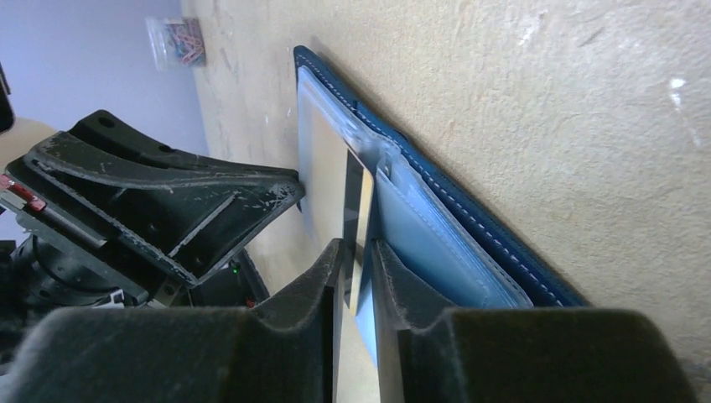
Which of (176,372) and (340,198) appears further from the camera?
(340,198)

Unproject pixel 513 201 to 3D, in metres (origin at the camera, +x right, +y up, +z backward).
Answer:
(0.038, 0.001, -0.091)

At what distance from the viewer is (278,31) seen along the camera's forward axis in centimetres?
20.6

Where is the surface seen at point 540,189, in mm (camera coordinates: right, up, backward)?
(41, 4, -83)

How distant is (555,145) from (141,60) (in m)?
0.68

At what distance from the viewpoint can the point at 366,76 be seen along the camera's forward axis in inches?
5.36

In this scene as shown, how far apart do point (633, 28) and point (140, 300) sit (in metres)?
0.22

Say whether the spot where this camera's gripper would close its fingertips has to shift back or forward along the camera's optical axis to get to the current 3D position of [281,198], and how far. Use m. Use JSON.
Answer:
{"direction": "forward", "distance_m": 0.045}

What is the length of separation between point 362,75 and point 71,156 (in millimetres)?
141

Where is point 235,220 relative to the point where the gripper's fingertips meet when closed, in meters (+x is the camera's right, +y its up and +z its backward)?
(-0.068, 0.008, -0.049)

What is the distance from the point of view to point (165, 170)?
0.607ft

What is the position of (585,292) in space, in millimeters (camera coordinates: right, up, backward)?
(49, -19, -79)

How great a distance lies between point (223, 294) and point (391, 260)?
42.2cm

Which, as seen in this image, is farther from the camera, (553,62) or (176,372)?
(553,62)

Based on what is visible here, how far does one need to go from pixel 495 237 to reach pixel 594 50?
0.05 meters

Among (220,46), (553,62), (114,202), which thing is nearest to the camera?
(553,62)

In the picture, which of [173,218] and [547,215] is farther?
[173,218]

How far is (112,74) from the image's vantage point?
1.879ft

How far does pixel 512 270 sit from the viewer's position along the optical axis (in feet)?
0.29

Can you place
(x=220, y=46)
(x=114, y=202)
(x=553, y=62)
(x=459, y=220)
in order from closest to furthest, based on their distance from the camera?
1. (x=553, y=62)
2. (x=459, y=220)
3. (x=114, y=202)
4. (x=220, y=46)

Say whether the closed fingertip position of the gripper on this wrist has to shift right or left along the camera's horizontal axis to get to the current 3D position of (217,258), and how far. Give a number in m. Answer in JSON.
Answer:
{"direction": "left", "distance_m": 0.080}

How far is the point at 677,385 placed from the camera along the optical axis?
0.03 meters

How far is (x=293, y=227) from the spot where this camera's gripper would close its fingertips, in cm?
13.3

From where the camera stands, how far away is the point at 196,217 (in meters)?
0.20

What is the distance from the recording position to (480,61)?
0.09m

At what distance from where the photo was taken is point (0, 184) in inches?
6.23

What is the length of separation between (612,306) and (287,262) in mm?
272
